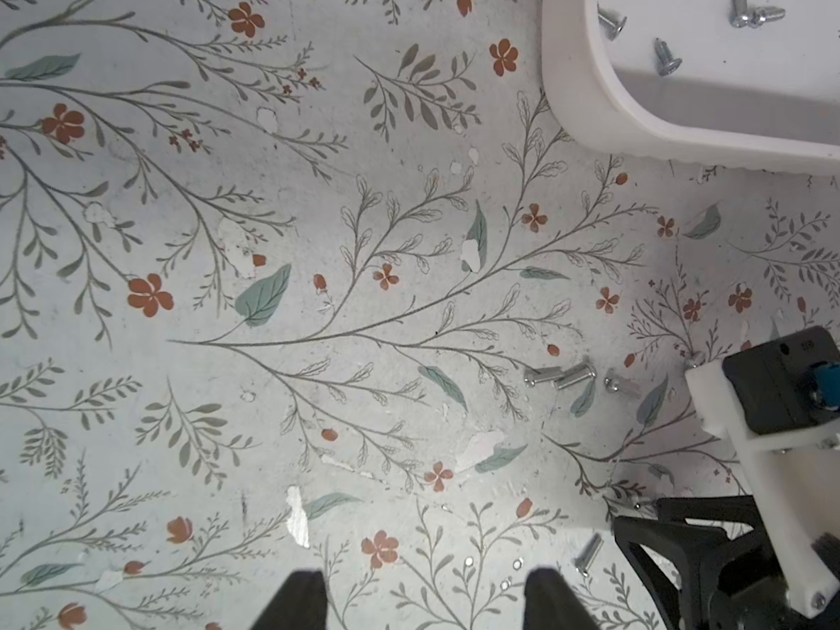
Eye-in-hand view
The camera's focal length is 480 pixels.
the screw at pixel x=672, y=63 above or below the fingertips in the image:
above
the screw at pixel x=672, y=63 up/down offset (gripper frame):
9.0 centimeters up
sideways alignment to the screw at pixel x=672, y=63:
12.9 centimeters right
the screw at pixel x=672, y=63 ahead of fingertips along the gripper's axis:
22.8 centimeters
